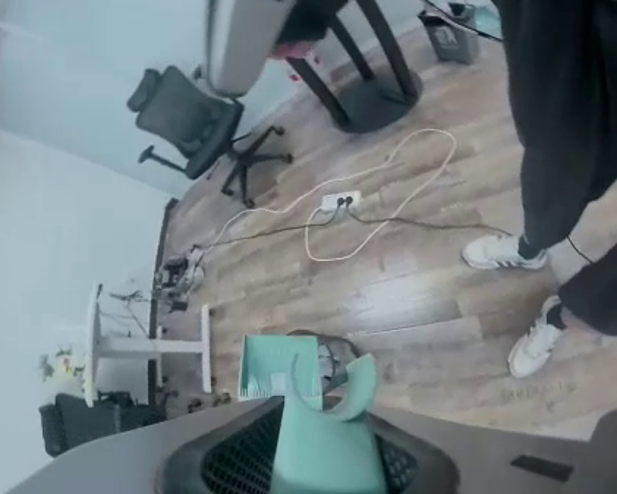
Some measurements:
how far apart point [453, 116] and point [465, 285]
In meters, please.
0.811 m
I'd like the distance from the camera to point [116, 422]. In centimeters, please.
58.0 cm
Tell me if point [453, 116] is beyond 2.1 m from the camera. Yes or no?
no
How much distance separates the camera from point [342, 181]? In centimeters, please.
114.3 cm
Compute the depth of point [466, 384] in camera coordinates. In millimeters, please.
541 mm
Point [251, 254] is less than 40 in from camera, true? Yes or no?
no
